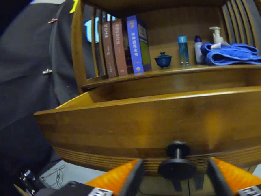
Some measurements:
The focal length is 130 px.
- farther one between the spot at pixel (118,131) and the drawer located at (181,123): spot at pixel (118,131)
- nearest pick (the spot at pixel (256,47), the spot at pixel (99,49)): spot at pixel (256,47)
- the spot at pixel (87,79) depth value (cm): 40
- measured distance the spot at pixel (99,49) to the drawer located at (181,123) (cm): 46
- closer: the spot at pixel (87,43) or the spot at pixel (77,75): spot at pixel (77,75)
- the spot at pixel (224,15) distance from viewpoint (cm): 40
